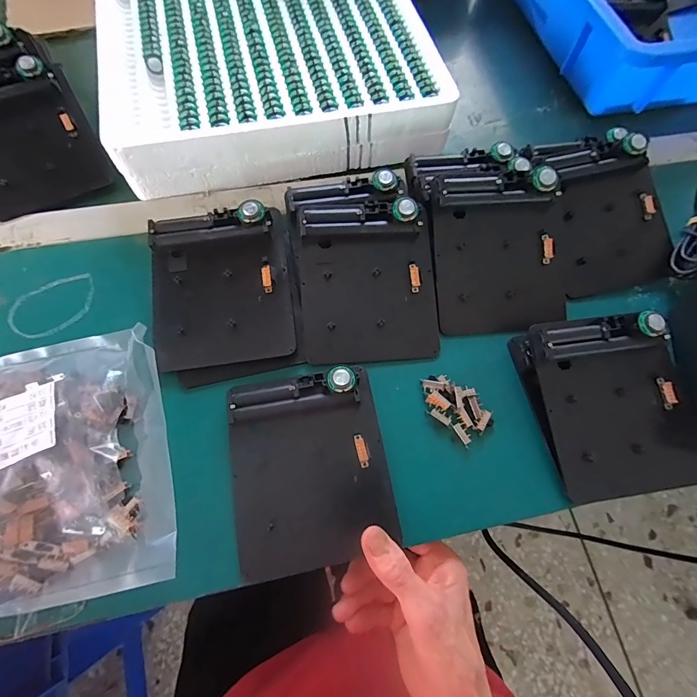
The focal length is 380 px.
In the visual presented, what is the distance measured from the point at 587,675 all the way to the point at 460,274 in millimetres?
1069

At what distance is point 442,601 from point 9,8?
774mm

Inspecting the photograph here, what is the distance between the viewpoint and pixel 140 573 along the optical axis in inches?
9.23

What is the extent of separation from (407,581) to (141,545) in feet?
0.561

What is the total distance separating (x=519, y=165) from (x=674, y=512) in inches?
46.21

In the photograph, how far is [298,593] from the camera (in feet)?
1.348

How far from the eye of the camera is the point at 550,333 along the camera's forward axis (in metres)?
0.282

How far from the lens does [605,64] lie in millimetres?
397

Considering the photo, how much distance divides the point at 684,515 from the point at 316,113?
1.328m

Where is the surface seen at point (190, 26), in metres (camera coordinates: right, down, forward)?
(-0.162, -0.332, 0.388)

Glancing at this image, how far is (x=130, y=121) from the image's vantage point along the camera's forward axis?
0.338 m

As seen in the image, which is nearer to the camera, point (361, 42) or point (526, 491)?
point (526, 491)

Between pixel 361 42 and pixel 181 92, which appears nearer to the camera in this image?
pixel 181 92

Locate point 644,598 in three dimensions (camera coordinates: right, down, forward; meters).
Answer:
(0.730, 0.617, 0.929)

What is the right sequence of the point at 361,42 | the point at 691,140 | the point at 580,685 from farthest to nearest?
the point at 580,685 → the point at 691,140 → the point at 361,42

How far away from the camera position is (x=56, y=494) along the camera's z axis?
237 mm

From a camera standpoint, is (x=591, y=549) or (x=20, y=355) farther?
(x=591, y=549)

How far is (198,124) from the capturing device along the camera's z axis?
0.335 meters

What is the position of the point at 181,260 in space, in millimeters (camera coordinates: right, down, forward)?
(-138, -73, 311)

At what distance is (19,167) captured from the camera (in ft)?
1.146

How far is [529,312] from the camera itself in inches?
12.63

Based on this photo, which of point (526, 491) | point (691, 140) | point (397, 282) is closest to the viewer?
point (526, 491)

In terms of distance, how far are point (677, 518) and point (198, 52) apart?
142.6 centimetres
